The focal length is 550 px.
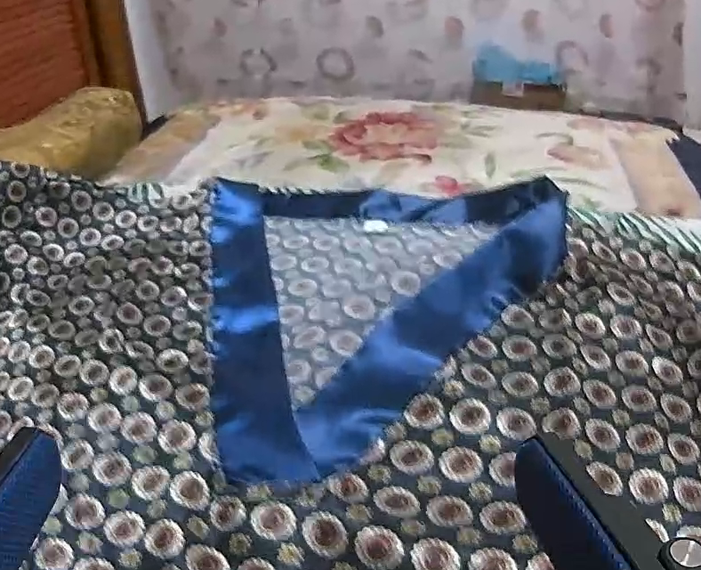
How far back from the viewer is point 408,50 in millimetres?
1999

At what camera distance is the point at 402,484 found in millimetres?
197

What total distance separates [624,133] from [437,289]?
4.163 feet

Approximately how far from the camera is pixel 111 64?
4.299ft

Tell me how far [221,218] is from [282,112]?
114.7 cm

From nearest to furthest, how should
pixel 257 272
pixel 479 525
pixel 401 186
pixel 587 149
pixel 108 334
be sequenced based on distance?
pixel 479 525, pixel 108 334, pixel 257 272, pixel 401 186, pixel 587 149

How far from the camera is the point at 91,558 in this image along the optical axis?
170mm

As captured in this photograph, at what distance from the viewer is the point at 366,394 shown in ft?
0.774

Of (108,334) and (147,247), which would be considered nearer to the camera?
(108,334)

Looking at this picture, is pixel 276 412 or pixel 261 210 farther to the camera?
pixel 261 210

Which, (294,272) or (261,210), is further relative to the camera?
(261,210)

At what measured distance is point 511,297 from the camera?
0.925 feet

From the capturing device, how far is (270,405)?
233 millimetres

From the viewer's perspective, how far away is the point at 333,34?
6.613 ft

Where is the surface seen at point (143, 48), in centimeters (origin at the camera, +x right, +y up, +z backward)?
(-90.6, 106.4, -216.5)

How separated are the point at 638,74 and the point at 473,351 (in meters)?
2.068

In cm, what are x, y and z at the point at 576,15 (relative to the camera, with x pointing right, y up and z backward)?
(87.6, 99.6, -176.2)

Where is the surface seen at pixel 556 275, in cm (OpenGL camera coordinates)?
(11.5, 0.5, -29.1)

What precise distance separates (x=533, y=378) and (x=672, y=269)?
0.444ft

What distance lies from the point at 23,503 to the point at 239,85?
234.1 centimetres

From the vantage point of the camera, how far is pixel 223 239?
349 mm

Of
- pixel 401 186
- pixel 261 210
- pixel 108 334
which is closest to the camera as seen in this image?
pixel 108 334

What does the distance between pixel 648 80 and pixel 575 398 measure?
2.092 m
